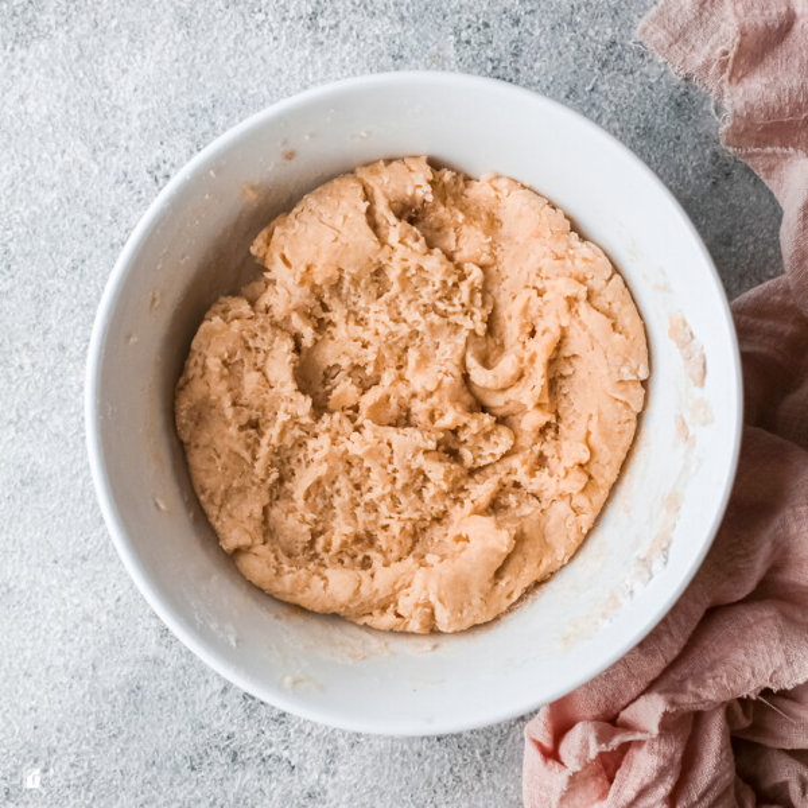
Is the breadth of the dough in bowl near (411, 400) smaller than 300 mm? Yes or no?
Yes

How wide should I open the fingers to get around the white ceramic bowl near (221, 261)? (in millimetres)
241 mm

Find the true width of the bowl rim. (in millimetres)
232 mm

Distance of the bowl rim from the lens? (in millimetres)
420 mm

